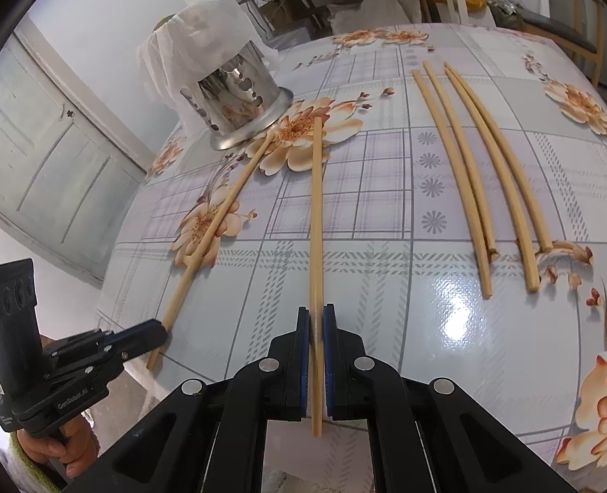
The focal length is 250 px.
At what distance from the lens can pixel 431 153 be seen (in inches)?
5.80

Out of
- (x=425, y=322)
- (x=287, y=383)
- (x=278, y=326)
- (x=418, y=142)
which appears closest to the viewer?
(x=287, y=383)

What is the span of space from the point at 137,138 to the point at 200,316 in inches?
60.31

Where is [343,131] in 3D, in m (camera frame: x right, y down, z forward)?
(0.032, -0.097, 0.194)

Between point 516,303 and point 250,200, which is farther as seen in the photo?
point 250,200

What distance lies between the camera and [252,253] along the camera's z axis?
170mm

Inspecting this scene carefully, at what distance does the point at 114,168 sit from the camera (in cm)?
126.7

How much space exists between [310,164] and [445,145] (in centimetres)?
10.2

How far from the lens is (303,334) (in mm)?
94

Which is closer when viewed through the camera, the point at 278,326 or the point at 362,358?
the point at 362,358

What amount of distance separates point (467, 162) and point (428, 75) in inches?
5.52

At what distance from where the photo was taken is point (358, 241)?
0.460 ft

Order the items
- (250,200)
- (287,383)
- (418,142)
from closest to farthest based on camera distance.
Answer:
(287,383)
(418,142)
(250,200)

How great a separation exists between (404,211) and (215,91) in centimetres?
21.3

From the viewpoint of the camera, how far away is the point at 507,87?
147 millimetres

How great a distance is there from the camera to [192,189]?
0.832ft

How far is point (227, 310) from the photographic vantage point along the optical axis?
0.509 ft

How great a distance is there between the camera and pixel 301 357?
0.080m

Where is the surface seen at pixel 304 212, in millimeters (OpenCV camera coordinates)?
(1, -23, 167)

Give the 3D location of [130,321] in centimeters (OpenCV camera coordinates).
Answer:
(-17.3, 7.2, 19.9)

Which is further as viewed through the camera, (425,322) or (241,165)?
(241,165)

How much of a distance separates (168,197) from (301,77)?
0.761 feet

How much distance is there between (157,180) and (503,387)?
428mm
